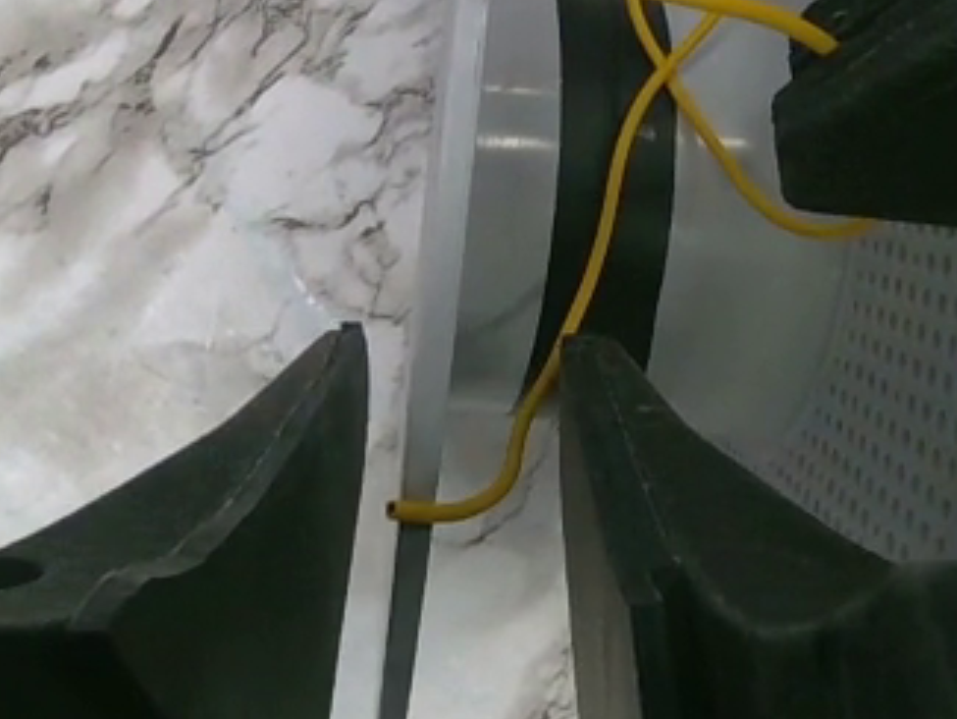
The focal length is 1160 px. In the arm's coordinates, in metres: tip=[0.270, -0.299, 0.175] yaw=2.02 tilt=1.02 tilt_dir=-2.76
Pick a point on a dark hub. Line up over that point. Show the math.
Dark hub: pixel (596, 131)
Where the gripper would land: (461, 368)
Error right in the picture ≈ 0.020 m
Error up in the picture ≈ 0.035 m
Picture right, in the arm's axes = (cos(yaw), sin(yaw)) = (cos(2.02), sin(2.02)) = (-0.434, 0.901)
Picture up, in the arm's axes = (-sin(yaw), cos(yaw)) = (-0.901, -0.434)
Move = error right × picture right + error up × picture up = 0.020 × (-0.434, 0.901) + 0.035 × (-0.901, -0.434) = (-0.040, 0.003) m
Target = tip + move = (0.270, -0.299) + (-0.040, 0.003) = (0.230, -0.296) m
Length of the move = √((-0.040)² + 0.003²) = 0.040 m
Lined up already (within 0.02 m)? 0.040 ≥ 0.02, so no
